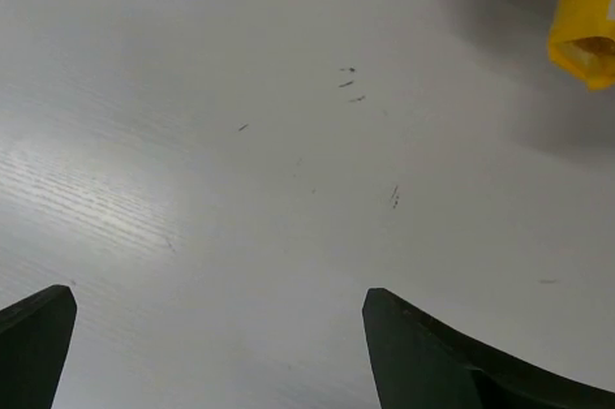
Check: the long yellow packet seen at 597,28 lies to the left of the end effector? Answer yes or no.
No
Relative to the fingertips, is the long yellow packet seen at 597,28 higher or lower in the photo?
Higher
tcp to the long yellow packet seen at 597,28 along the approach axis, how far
5.6 inches
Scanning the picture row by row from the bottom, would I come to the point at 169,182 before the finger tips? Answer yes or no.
No
